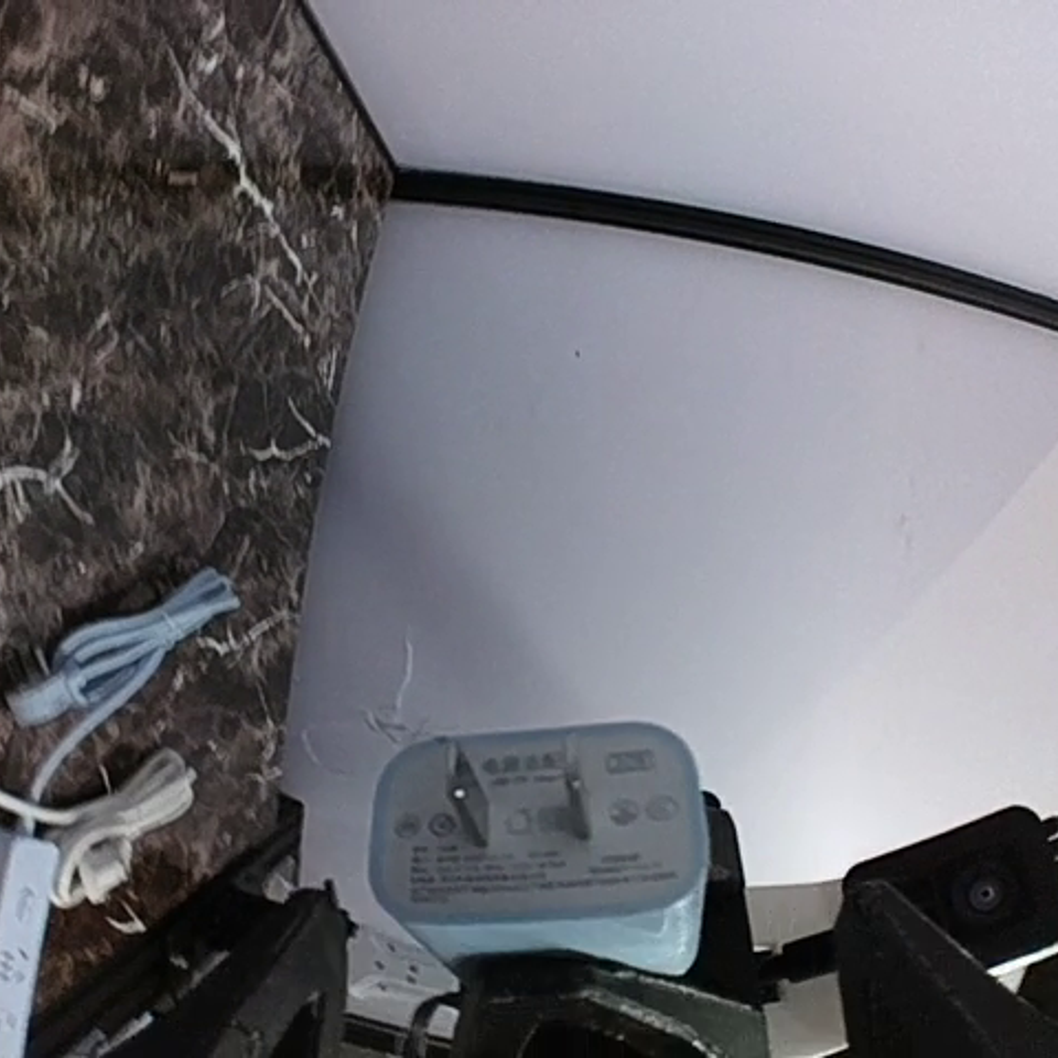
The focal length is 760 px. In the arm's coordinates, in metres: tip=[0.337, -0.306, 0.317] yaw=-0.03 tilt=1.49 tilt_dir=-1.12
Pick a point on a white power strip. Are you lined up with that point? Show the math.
White power strip: at (7, 920)
Spot straight below the gripper: (600, 932)
Offset right in the image ≈ -0.175 m
Offset up in the image ≈ -0.188 m
Image right, in the arm's axes = (cos(yaw), sin(yaw)) = (cos(-0.03), sin(-0.03)) = (1.000, -0.030)
Image up, in the arm's axes = (-sin(yaw), cos(yaw)) = (0.030, 1.000)
Move = offset right * image right + offset up * image up = -0.175 * (1.000, -0.030) + (-0.188) * (0.030, 1.000) = (-0.181, -0.183) m
Goal = tip + move = (0.337, -0.306) + (-0.181, -0.183) = (0.156, -0.489) m
Distance to move = sqrt((-0.181)^2 + (-0.183)^2) = 0.257 m
Lined up (within 0.02 m)? 0.257 >= 0.02, so no
